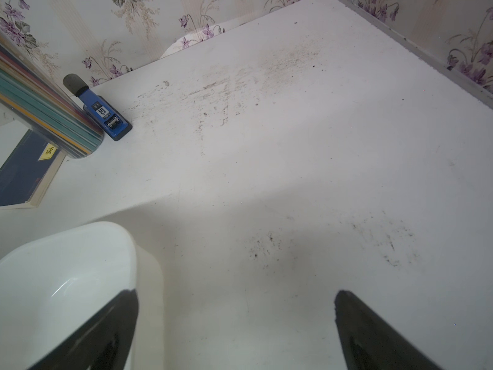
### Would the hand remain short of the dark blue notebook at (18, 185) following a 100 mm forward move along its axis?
Yes

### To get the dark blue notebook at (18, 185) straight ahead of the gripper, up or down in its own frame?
down

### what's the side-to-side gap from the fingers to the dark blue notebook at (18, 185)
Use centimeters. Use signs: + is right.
-34.2

